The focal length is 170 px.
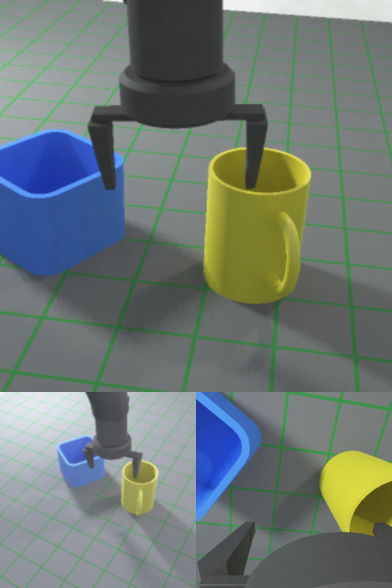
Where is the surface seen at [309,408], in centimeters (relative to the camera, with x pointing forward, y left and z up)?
(18.8, -1.8, 9.2)

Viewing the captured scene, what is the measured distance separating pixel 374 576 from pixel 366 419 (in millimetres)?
196

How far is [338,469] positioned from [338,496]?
0.039 metres

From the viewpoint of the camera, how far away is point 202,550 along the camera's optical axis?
25.2 centimetres

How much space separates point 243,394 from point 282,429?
0.177ft

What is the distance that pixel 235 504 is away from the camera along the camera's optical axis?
227 millimetres

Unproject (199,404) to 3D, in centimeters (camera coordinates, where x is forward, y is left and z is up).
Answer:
(17.7, 10.1, 9.2)

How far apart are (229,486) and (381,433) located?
20.3cm

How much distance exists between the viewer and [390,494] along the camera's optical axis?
19.4 cm

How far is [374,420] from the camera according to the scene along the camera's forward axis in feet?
0.646

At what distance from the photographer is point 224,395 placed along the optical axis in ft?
0.583

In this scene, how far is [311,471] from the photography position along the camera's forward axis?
21.6 cm

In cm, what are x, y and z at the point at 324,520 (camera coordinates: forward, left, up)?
(24.6, -4.4, -4.6)

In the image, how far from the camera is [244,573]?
0.276 meters

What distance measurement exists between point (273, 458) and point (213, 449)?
0.233 ft

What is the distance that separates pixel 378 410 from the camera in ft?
0.634

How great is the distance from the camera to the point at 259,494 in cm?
22.3
